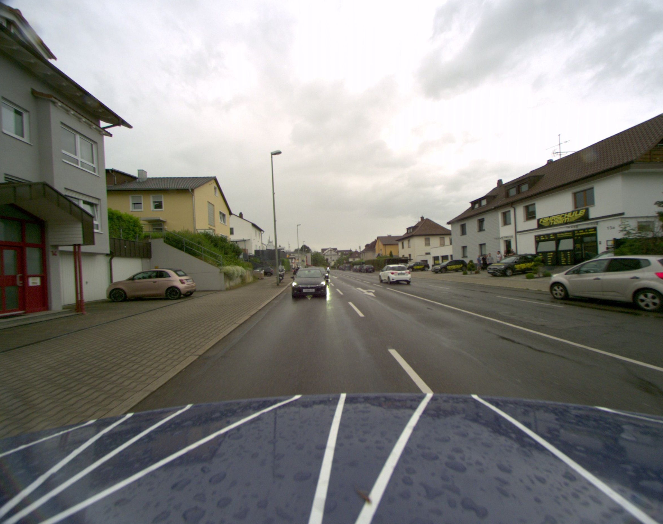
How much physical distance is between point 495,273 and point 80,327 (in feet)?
76.6

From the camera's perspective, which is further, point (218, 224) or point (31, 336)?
point (218, 224)

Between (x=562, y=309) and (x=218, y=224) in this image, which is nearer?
(x=562, y=309)

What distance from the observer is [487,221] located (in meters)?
27.1

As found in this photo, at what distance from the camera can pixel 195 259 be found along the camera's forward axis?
17.3m

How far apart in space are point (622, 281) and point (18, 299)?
18.0 metres

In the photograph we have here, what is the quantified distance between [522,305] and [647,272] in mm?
3168

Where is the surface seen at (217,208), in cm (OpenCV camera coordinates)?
(-1303, -609, 3039)

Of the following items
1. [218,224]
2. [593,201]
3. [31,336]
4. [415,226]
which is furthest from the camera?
[415,226]

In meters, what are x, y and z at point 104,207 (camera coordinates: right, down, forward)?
(-11.39, -2.74, 13.57)

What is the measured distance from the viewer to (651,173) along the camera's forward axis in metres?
15.0

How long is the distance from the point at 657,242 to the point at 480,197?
2210 centimetres

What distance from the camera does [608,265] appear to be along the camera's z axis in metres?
7.70

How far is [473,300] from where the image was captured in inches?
410

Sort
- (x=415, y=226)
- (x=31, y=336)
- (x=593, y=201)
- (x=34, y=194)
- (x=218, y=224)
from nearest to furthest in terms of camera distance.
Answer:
(x=31, y=336) → (x=34, y=194) → (x=593, y=201) → (x=218, y=224) → (x=415, y=226)

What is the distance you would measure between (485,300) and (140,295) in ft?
50.2

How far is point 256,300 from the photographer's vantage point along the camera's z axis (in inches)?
495

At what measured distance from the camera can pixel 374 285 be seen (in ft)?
59.9

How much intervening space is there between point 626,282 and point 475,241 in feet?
78.2

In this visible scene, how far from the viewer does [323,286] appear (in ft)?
41.9

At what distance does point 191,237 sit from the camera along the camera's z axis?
1843 cm

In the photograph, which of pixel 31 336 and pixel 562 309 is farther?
pixel 562 309

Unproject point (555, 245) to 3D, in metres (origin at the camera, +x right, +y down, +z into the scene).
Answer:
(21.90, -1.62, 23.76)
